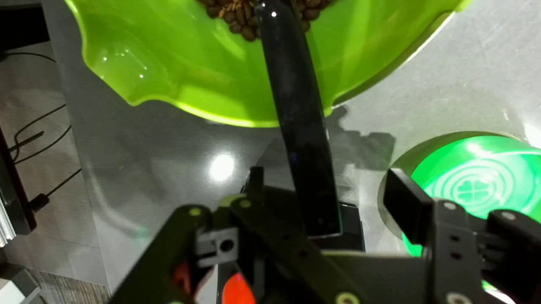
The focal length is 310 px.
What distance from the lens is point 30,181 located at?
1.564 m

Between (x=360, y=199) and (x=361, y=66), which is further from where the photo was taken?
(x=360, y=199)

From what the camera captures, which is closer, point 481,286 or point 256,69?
point 481,286

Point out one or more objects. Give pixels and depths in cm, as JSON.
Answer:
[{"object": "black ladle", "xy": [291, 96], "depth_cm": 13.7}, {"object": "light green bowl", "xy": [211, 80], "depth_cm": 18.3}]

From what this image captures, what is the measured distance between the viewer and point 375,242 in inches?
11.47

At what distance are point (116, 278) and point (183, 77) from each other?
330 mm

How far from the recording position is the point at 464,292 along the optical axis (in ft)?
0.234

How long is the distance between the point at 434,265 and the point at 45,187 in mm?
1905

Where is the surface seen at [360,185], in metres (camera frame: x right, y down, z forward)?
(0.076, 0.028, 0.265)

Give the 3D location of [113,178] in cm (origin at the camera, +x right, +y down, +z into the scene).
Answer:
(-16.0, 2.7, 31.4)

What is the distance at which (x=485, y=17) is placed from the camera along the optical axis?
0.629 ft

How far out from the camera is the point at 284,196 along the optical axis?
0.892 feet

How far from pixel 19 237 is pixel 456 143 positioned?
7.822 feet

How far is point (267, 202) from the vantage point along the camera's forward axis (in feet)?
0.865

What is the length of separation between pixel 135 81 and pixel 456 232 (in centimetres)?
16.2

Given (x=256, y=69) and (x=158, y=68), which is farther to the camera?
(x=256, y=69)

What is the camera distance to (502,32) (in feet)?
0.638

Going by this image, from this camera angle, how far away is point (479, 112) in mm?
219
